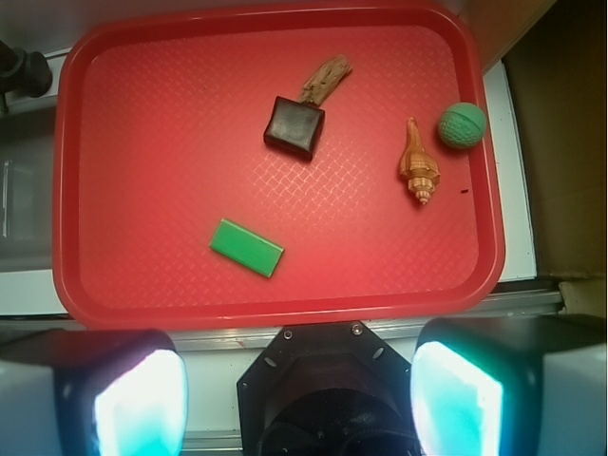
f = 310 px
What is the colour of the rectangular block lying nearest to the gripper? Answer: The rectangular block is green.
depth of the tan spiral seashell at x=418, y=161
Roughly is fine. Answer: 11 inches.
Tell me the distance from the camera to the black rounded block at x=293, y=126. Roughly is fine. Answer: 11 inches.
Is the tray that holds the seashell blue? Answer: No, the tray is red.
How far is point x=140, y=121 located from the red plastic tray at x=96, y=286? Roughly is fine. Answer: 7 inches.
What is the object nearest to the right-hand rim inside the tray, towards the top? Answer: It is a small, textured ball.
